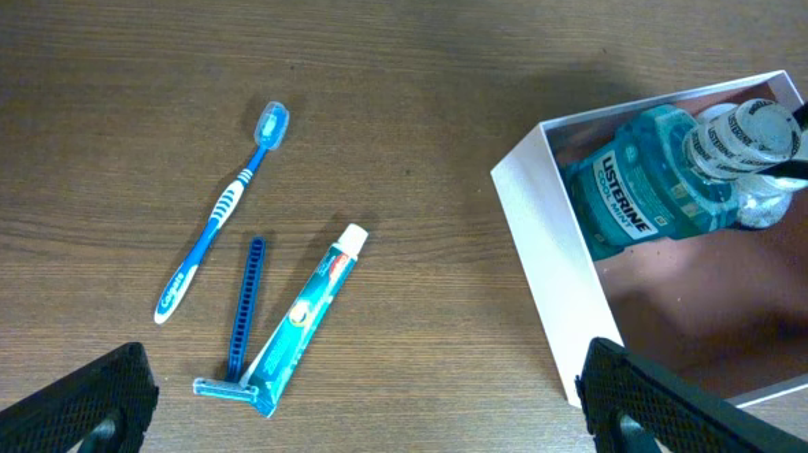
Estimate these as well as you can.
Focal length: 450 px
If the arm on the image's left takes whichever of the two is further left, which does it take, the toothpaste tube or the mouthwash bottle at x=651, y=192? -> the toothpaste tube
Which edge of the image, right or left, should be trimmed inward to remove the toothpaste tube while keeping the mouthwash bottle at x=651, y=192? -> left
